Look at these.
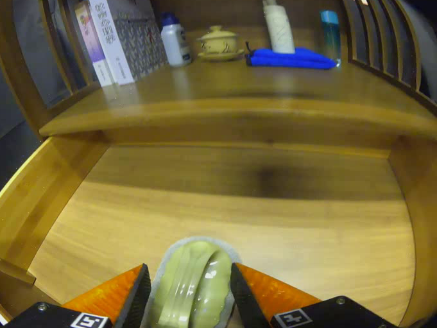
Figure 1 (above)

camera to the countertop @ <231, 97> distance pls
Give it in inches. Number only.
7.5
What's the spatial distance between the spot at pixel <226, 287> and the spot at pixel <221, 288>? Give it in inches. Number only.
0.2
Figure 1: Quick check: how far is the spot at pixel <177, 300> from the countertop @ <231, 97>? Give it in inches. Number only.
7.8
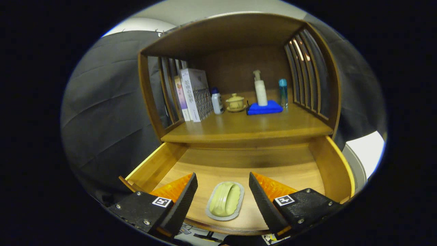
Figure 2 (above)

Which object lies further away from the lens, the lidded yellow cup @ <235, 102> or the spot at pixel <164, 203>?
lidded yellow cup @ <235, 102>
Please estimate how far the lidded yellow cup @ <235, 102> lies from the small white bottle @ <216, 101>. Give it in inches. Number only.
3.1
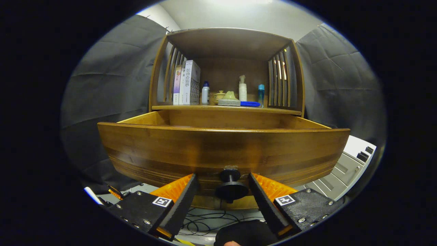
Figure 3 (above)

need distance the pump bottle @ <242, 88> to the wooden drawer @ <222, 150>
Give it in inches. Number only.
20.3
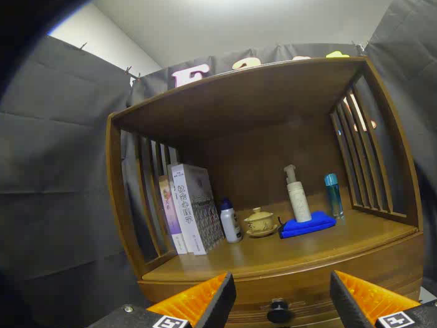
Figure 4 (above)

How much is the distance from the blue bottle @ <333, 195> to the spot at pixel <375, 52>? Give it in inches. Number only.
58.8
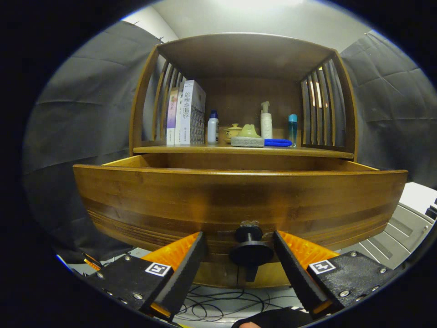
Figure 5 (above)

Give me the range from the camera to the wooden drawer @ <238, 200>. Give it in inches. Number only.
5.1
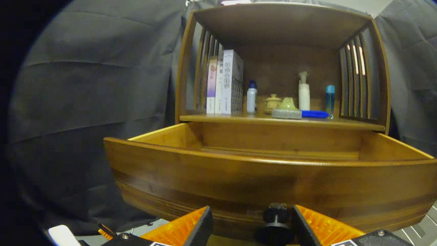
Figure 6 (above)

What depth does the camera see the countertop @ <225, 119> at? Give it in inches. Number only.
15.3
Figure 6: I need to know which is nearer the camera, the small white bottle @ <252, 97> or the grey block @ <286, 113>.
grey block
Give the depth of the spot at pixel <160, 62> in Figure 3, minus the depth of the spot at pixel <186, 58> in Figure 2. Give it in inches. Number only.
-5.9
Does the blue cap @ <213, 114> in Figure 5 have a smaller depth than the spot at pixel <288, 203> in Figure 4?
yes
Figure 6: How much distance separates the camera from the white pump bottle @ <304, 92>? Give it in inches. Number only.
21.8
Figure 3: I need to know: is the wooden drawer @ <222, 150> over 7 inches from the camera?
no
